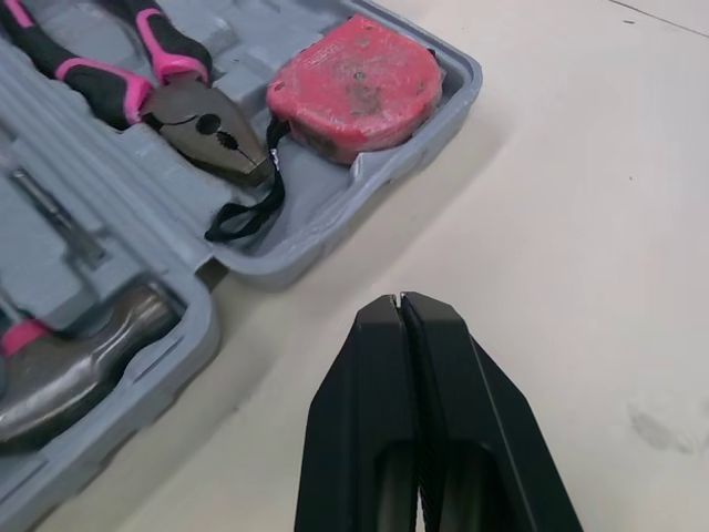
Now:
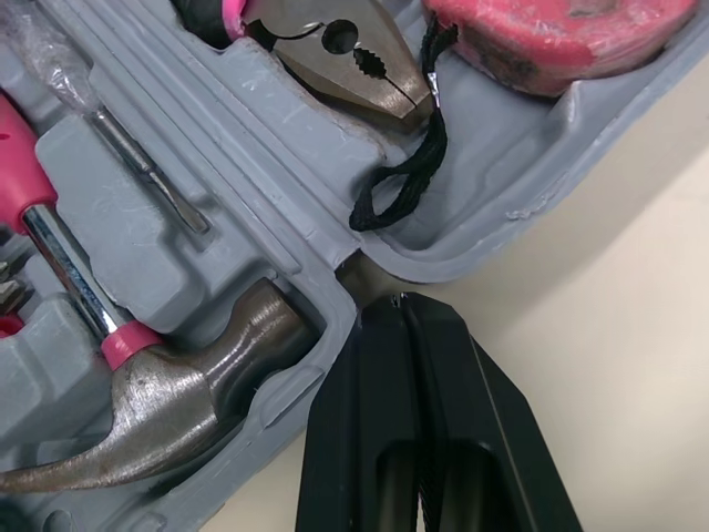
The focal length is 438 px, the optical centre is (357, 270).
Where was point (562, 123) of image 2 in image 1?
[353, 177]
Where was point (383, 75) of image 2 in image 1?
[236, 148]
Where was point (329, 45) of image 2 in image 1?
[201, 129]
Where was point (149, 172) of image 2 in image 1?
[56, 214]
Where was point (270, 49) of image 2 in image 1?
[158, 130]
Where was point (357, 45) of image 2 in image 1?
[219, 129]
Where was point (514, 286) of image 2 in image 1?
[329, 284]
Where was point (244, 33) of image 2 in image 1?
[140, 121]
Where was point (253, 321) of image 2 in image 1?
[132, 313]
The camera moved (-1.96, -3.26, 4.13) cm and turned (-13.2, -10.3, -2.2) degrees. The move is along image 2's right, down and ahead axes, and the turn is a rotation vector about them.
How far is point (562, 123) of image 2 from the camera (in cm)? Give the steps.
In image 1: (353, 177)
Lens distortion: small
Without the rotation = (353, 177) rotated by (13.2, 10.3, 2.2) degrees = (442, 63)
Shift in x = 442 - 562 = -120 px
Pixels from centre = 442 - 357 = 85 px
Depth = (focal length * move right - pixels from centre * move ahead) / shift = (438 * (-1.96) - 85 * 4.13) / (-120) = (-858.48 - 351.05) / (-120) = -1209.53 / (-120) = 10.1 cm
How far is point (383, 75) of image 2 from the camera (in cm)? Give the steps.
In image 1: (236, 148)
Lens distortion: small
Without the rotation = (236, 148) rotated by (13.2, 10.3, 2.2) degrees = (317, 32)
Shift in x = 317 - 383 = -66 px
Pixels from centre = 317 - 357 = -40 px
Depth = (focal length * move right - pixels from centre * move ahead) / shift = (438 * (-1.96) - (-40) * 4.13) / (-66) = (-858.48 - (-165.2)) / (-66) = -693.28 / (-66) = 10.5 cm
